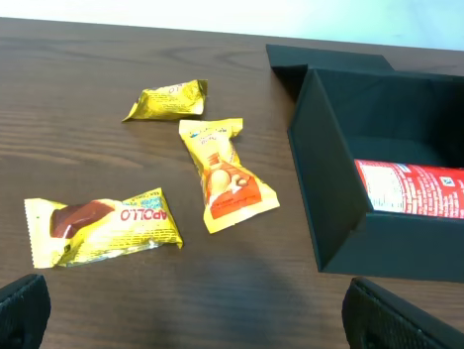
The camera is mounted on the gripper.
remaining TCP advance to the yellow snack packet at column 238, row 196 in cm?
Answer: 16.9
Estimate how far the yellow snack packet at column 238, row 196 sits to the left or right of the gripper tips. Measure in cm.
Answer: 3.9 right
